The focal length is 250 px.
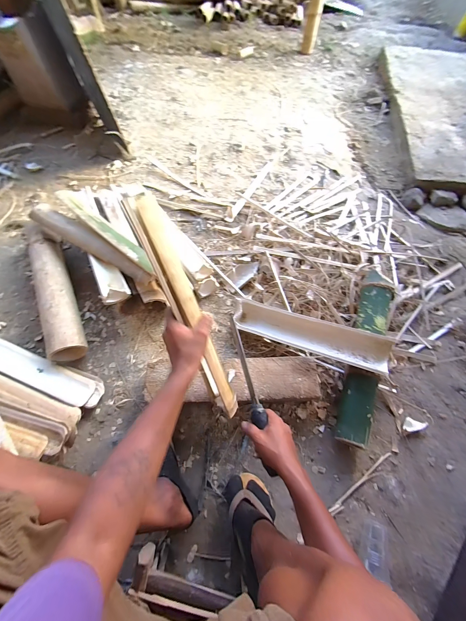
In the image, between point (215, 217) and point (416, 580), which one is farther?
point (215, 217)

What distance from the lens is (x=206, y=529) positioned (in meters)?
0.585

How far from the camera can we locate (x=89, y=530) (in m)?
0.273

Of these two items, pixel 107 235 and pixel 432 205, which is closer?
pixel 107 235

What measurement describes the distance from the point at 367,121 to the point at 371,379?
60.51 inches

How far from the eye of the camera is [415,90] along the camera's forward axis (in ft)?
4.687

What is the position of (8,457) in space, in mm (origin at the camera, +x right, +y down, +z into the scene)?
(-303, 198, 346)

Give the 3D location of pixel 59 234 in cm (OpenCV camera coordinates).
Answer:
(-56.3, -24.7, 81.5)

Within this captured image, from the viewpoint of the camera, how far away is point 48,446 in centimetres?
56.0

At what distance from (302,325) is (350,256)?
320 mm

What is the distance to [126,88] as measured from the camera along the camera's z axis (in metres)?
1.430

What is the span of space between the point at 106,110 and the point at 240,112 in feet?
2.386

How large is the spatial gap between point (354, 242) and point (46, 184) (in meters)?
1.268

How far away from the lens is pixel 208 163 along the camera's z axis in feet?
3.808

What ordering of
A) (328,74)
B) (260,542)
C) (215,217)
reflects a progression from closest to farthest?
(260,542), (215,217), (328,74)

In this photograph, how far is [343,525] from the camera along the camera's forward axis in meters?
0.579

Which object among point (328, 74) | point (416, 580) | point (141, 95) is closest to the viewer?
point (416, 580)

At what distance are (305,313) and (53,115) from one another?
64.61 inches

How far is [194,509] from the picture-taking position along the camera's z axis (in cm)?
54.9

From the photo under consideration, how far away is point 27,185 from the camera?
3.487ft

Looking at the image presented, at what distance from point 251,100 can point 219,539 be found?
77.05 inches

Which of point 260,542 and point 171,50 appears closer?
point 260,542

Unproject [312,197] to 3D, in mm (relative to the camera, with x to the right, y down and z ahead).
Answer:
(336, -475, 1041)
